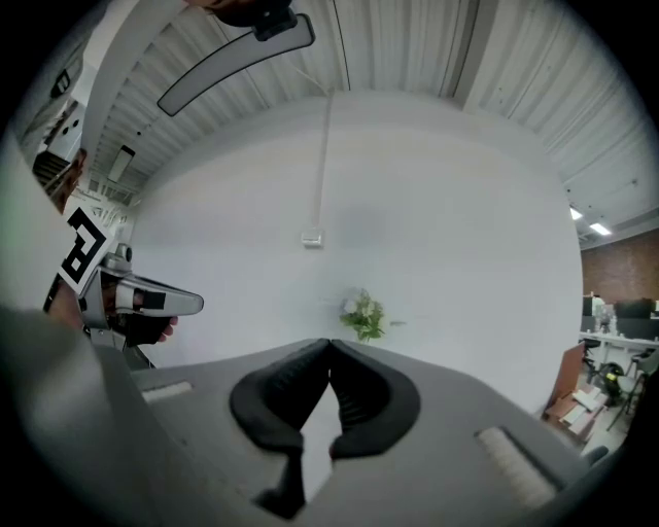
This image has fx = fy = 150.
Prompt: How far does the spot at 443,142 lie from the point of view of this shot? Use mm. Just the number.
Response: 634

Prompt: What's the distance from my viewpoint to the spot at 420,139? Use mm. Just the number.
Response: 661

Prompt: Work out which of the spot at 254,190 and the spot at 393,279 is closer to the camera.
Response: spot at 393,279

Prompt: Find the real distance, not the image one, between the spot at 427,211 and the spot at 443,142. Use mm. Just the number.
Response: 504

